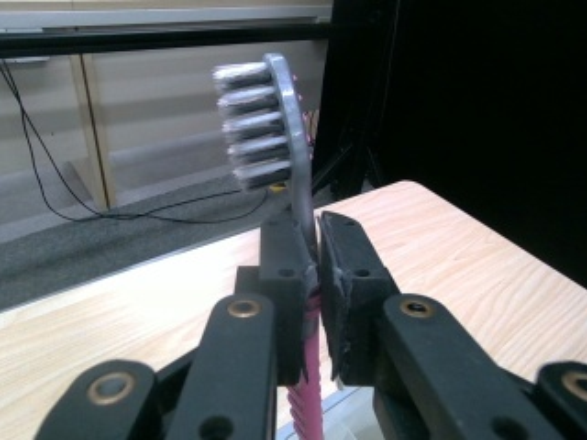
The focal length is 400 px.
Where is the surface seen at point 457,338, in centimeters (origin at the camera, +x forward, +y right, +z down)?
(6.5, 2.6, 1.9)

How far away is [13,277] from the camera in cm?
123.3

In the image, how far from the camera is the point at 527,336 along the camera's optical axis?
1.451 ft

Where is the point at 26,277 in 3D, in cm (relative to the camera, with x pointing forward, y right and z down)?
(124.1, -87.1, 18.9)

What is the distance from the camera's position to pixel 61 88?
121.2 centimetres

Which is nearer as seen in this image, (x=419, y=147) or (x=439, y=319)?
(x=439, y=319)

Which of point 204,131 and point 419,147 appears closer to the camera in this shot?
point 419,147

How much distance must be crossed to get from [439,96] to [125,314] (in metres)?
1.24

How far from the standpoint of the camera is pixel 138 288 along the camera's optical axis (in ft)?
1.36

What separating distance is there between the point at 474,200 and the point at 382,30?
2.129 feet

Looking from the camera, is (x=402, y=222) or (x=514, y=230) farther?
(x=514, y=230)

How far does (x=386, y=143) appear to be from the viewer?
157.2cm

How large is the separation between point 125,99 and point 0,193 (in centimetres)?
65.1

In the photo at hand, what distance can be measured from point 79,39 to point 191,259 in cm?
65.8

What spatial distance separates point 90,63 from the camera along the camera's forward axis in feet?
4.03

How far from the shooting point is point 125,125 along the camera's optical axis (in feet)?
4.66

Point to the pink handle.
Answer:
[305, 404]

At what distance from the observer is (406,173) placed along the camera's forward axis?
1.53m
